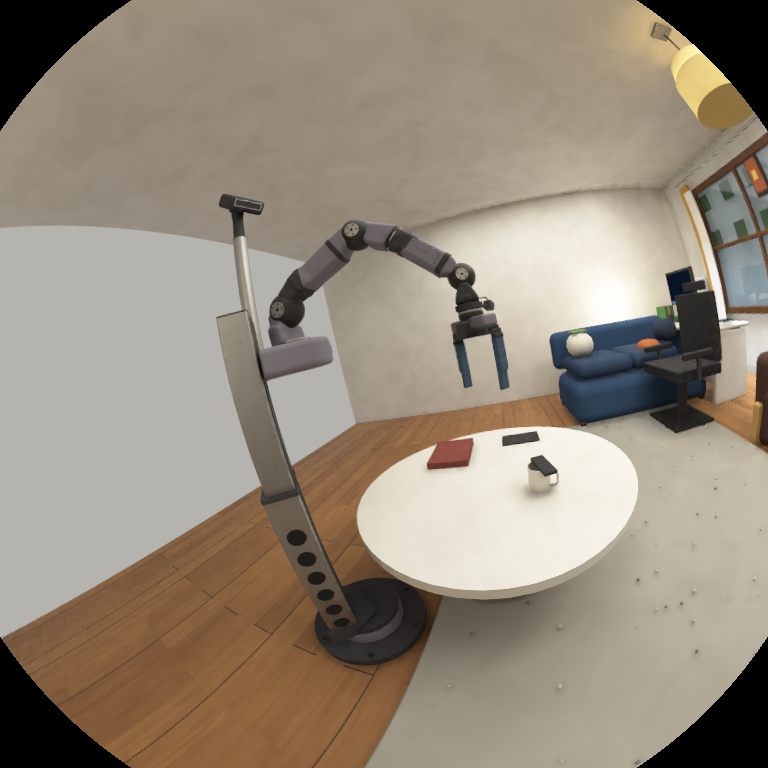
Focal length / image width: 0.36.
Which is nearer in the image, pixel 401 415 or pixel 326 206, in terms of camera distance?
pixel 326 206

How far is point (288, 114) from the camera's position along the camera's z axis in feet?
3.806

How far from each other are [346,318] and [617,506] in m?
4.359

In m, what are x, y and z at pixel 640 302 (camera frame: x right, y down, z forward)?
(3.671, -1.166, 2.632)

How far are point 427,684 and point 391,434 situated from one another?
3152 mm

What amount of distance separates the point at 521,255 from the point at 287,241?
320.0 cm

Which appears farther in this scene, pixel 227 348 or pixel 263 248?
pixel 263 248

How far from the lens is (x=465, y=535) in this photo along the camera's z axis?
73.7 cm

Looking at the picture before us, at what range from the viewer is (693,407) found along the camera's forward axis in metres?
1.371

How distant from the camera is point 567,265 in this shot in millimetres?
3010

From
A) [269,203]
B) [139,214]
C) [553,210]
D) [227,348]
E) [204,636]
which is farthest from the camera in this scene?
[553,210]

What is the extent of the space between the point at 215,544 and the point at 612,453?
2523 millimetres

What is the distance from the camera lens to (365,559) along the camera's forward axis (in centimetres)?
131.8

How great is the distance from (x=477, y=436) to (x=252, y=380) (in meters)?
1.291

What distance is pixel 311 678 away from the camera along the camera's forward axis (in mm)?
578

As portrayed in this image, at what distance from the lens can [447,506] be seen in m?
0.927

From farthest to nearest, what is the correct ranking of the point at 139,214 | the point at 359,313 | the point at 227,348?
the point at 359,313 → the point at 139,214 → the point at 227,348

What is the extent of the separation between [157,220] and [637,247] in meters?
5.876

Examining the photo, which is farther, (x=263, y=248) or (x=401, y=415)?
(x=401, y=415)

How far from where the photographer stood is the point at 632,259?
2546 mm

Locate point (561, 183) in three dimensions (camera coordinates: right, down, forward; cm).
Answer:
(237.9, -268.7, 247.8)

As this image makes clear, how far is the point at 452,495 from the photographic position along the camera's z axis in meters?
0.994

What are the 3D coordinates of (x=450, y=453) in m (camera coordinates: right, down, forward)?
(0.331, 0.346, 1.322)
